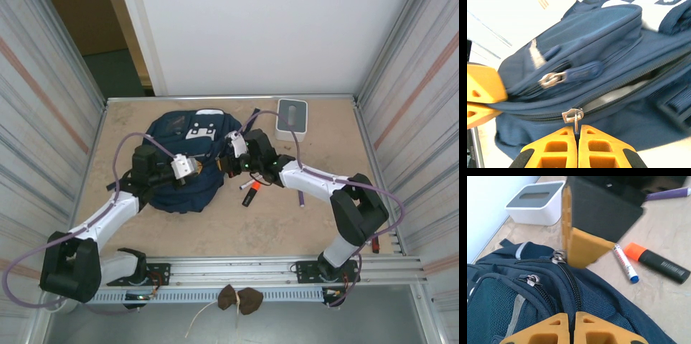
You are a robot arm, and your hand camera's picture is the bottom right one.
Query: distance from camera to the highlighter at x=657, y=261?
A. 0.286 m
B. 0.497 m
C. 0.863 m
Result: A
Query: Which is further into the scene, the spot at x=572, y=317 or the spot at x=525, y=177?
A. the spot at x=572, y=317
B. the spot at x=525, y=177
Result: B
Query: i need the depth for the spot at x=502, y=239
A. 2.202 m
B. 0.522 m
C. 1.072 m
D. 4.523 m
Result: B
